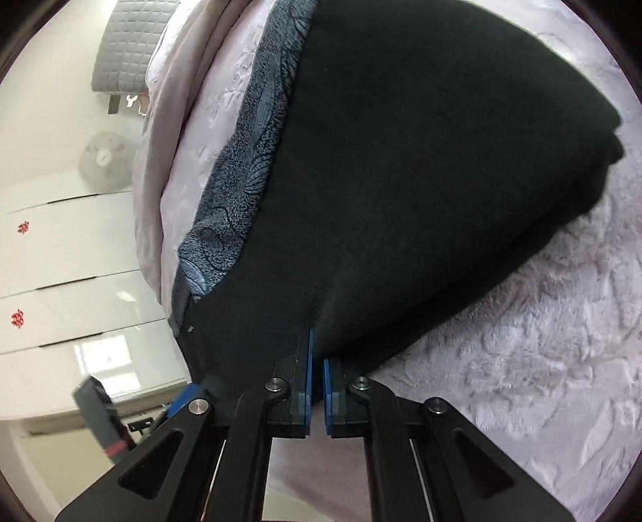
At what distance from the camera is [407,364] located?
4.66 inches

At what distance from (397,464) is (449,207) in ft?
0.272

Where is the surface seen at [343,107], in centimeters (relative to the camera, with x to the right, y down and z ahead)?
(1.4, -8.2, 10.3)

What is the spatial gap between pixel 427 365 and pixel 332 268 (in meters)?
0.070

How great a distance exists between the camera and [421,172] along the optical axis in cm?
8.4

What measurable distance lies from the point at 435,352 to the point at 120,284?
1.673 m

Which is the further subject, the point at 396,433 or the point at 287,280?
the point at 287,280

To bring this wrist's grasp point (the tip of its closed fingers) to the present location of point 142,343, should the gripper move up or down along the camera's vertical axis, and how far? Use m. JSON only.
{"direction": "down", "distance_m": 0.396}

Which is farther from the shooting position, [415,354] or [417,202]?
[415,354]

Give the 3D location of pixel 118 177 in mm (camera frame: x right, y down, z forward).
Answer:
(-1439, -685, 1264)

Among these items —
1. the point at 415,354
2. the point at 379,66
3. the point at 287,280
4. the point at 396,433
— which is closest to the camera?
the point at 396,433

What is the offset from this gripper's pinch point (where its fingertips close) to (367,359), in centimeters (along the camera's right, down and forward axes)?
(2.4, 0.7, -1.5)

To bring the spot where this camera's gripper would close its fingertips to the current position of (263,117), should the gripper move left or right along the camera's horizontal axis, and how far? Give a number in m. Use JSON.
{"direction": "left", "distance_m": 0.035}

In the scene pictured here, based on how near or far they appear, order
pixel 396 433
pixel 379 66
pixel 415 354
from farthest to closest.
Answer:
pixel 415 354 → pixel 379 66 → pixel 396 433

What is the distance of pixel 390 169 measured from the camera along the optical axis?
0.093 metres

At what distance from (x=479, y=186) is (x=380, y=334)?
2.98 inches

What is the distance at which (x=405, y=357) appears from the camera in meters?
0.118

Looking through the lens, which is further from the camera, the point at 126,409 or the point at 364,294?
the point at 126,409

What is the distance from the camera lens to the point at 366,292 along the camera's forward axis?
0.103 m

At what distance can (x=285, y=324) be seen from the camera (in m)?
0.153

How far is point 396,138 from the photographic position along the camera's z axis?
89mm

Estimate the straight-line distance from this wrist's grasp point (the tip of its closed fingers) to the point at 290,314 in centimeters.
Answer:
2.8

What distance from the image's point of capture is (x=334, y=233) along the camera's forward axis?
0.121 metres

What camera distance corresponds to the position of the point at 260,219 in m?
0.157

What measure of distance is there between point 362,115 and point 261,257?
4.24 inches

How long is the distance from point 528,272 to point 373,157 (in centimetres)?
8.3

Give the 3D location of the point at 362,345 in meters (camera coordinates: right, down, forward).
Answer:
(0.022, 0.035, 0.112)
